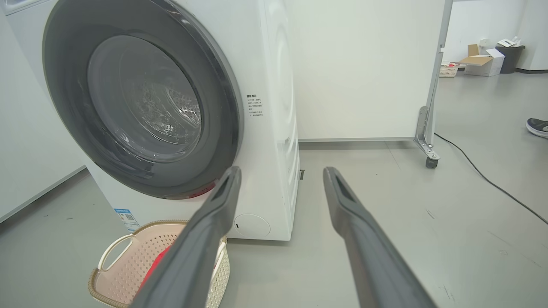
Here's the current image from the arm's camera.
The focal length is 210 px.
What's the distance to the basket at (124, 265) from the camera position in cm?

~54.8 cm

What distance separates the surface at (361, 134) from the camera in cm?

~112.2 cm

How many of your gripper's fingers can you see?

I can see two of my gripper's fingers.

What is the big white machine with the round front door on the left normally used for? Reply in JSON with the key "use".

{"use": "washing clothes"}

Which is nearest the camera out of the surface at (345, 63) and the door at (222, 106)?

the door at (222, 106)

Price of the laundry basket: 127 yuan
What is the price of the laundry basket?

The laundry basket costs 127 yuan.

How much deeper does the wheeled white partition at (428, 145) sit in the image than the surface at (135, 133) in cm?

~48.3 cm

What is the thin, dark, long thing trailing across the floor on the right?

A black cable

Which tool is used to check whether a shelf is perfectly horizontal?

A spirit level

